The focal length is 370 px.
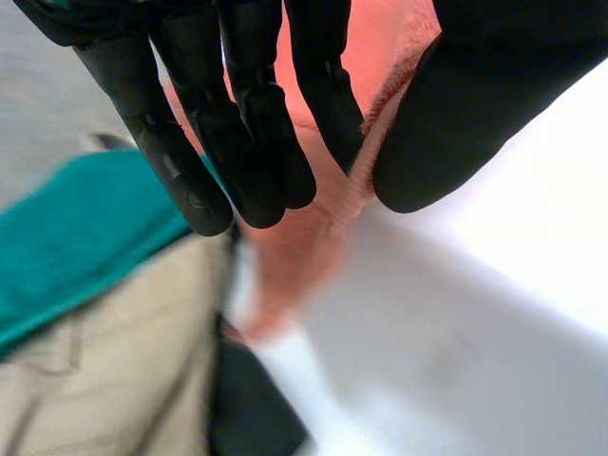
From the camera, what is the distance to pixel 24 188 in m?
0.522

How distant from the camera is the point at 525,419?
0.484ft

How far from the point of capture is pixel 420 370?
174 mm

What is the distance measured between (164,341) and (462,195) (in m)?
0.190

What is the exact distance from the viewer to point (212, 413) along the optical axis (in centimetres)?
21.2

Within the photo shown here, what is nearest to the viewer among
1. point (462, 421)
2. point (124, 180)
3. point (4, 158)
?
point (462, 421)

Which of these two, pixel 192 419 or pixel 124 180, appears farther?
pixel 124 180

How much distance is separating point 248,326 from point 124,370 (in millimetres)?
76

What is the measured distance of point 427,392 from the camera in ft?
0.552

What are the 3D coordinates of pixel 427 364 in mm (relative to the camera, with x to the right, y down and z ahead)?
(57, 62, 173)

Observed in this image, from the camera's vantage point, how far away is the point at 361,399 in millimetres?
184

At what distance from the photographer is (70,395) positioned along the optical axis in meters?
0.211

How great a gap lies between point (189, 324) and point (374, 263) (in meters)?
0.119

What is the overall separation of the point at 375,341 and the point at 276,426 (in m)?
0.068

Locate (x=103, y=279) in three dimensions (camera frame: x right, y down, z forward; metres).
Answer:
(-0.135, 0.032, 0.248)

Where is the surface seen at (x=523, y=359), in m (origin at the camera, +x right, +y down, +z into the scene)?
(0.092, 0.054, 0.156)

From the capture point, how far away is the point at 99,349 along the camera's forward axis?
226 millimetres

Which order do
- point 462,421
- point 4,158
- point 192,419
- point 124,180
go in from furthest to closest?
point 4,158 > point 124,180 > point 192,419 > point 462,421

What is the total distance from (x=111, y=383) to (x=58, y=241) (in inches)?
4.24

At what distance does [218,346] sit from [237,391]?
0.033 metres

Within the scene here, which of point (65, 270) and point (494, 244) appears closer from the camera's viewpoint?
point (494, 244)

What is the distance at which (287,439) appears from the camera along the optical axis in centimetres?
18.9
